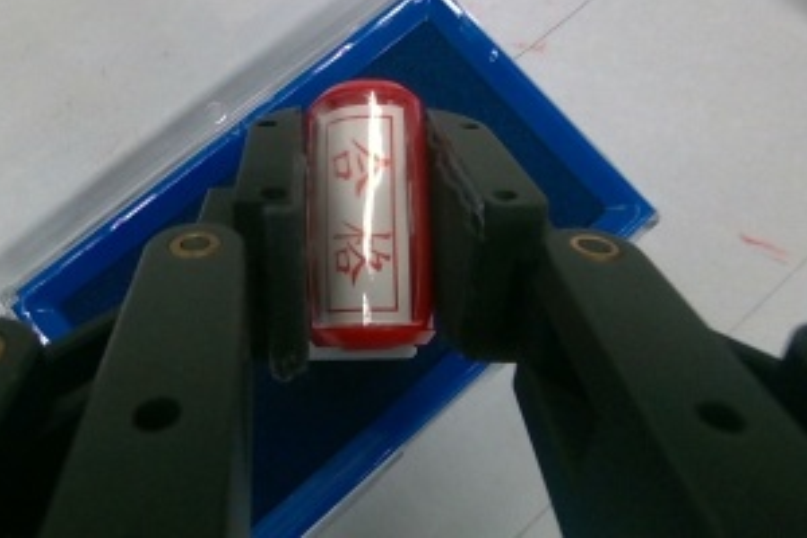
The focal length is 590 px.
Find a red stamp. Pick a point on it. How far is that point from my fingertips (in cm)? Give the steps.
Where the fingertips would meet: at (348, 190), depth ≈ 10.8 cm
Red stamp: at (367, 219), depth ≈ 10.0 cm
Ahead = object depth - fingertip depth = 10.0 - 10.8 = -0.8 cm
Right of the fingertips ≈ 0.3 cm
Down from the fingertips ≈ 0.5 cm
Distance = √(ahead² + right² + down²) = √((-0.8)² + 0.3² + 0.5²) = 1.0 cm
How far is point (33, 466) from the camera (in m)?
0.06
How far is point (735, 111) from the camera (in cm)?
16.4
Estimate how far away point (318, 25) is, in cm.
16.7
